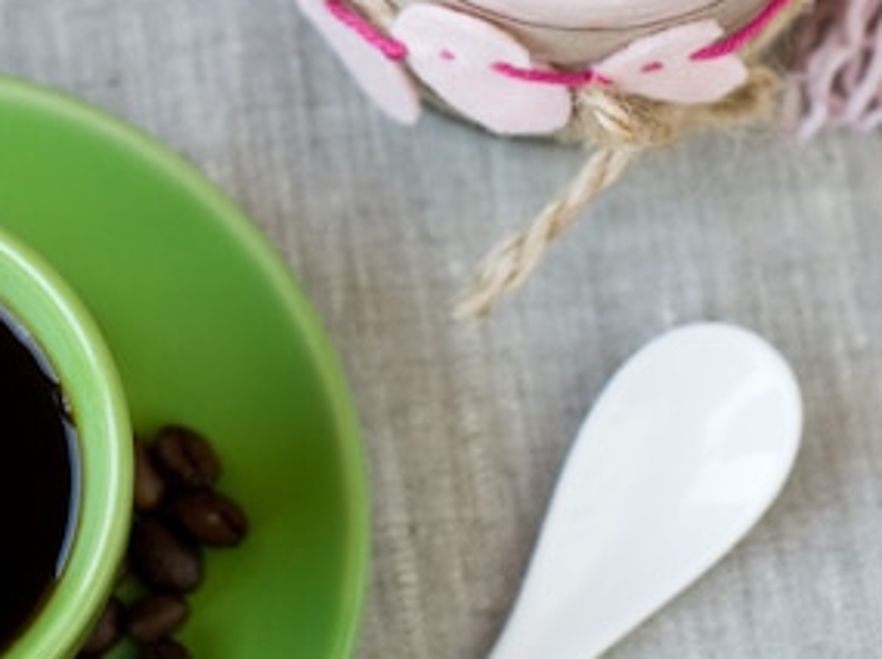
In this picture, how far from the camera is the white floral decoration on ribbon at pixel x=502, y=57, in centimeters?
The white floral decoration on ribbon at pixel x=502, y=57 sits about 55.4 centimetres away.

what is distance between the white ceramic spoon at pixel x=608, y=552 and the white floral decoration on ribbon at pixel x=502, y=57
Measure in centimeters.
8.8 centimetres

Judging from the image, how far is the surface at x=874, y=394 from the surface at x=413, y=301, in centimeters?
About 7.1 centimetres, straight-line.

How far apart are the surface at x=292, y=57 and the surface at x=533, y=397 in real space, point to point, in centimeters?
Somewhere around 6.3 centimetres.

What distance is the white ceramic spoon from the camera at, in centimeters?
It's 59.9 centimetres away.

